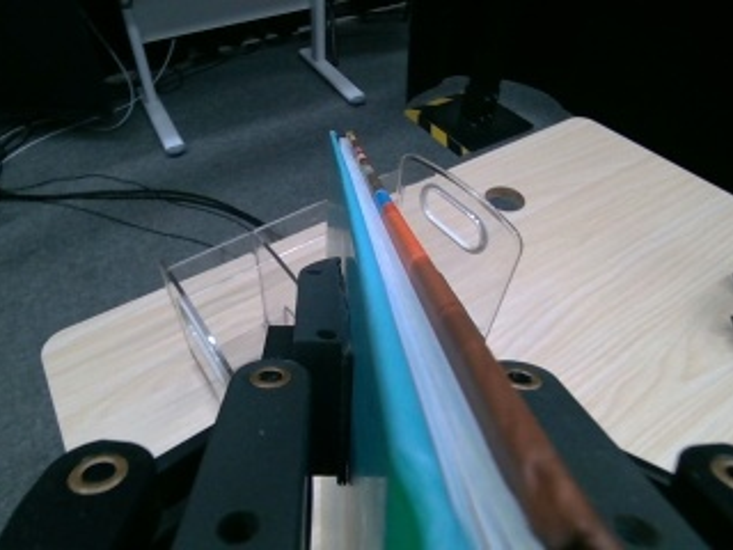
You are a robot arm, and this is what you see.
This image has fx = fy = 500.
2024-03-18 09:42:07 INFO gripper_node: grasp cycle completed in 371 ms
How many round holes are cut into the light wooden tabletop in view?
One

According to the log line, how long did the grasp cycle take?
371 ms

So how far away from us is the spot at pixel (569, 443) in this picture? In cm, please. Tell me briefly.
6.4 centimetres.

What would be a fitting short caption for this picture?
Gripper holding a book above a clear bin

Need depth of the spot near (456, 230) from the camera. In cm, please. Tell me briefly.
The camera is 44.7 centimetres from the spot near (456, 230).

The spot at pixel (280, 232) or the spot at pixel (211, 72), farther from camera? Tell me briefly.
My answer is the spot at pixel (211, 72).

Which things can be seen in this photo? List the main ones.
A black gripper, a thin book or booklet, a clear plastic bin, a light wood table, cables, and white metal legs on a grey carpet.

